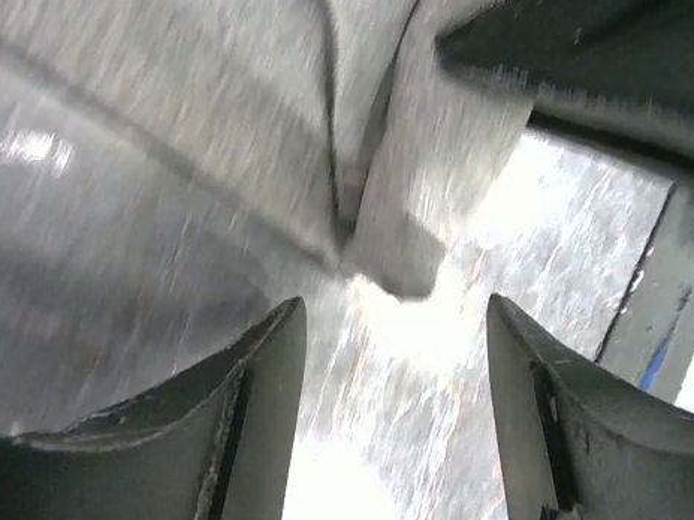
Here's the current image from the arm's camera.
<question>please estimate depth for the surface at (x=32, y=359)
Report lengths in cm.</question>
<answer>12.2 cm</answer>
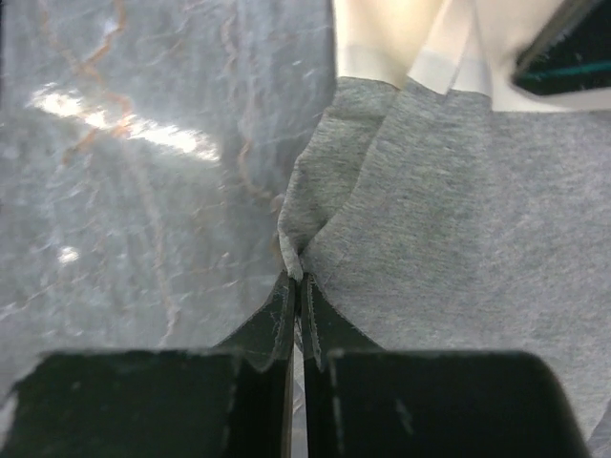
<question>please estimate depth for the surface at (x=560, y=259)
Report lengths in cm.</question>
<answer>15.6 cm</answer>
